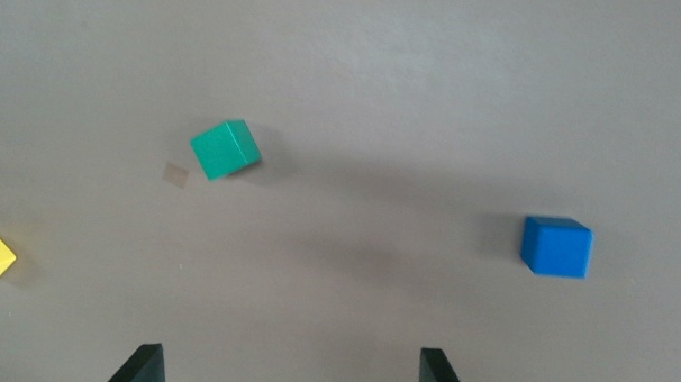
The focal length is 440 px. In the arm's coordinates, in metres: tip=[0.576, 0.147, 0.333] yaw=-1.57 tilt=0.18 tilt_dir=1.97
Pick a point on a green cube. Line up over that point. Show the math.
Green cube: at (225, 148)
Going straight down, the gripper lands at: (360, 196)
Offset right in the picture: about -0.136 m
Offset up in the picture: about 0.057 m
Picture right, in the arm's axes = (cos(yaw), sin(yaw)) = (cos(-1.57), sin(-1.57)) = (0.001, -1.000)
Picture up, in the arm's axes = (-sin(yaw), cos(yaw)) = (1.000, 0.001)
Move = offset right * picture right + offset up * picture up = -0.136 * (0.001, -1.000) + 0.057 * (1.000, 0.001) = (0.057, 0.136) m
Target = tip + move = (0.576, 0.147) + (0.057, 0.136) = (0.633, 0.283) m
Length of the move = sqrt(0.057^2 + 0.136^2) = 0.147 m
Lined up before the move (within 0.02 m)? 0.147 >= 0.02, so no
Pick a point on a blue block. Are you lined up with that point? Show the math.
Blue block: at (557, 244)
Going straight down, the gripper lands at: (360, 196)
Offset right in the picture: about 0.196 m
Offset up in the picture: about -0.036 m
Picture right, in the arm's axes = (cos(yaw), sin(yaw)) = (cos(-1.57), sin(-1.57)) = (0.001, -1.000)
Picture up, in the arm's axes = (-sin(yaw), cos(yaw)) = (1.000, 0.001)
Move = offset right * picture right + offset up * picture up = 0.196 * (0.001, -1.000) + (-0.036) * (1.000, 0.001) = (-0.036, -0.196) m
Target = tip + move = (0.576, 0.147) + (-0.036, -0.196) = (0.540, -0.049) m
Length of the move = sqrt((-0.036)^2 + (-0.196)^2) = 0.199 m
Lined up (within 0.02 m)? 0.199 >= 0.02, so no
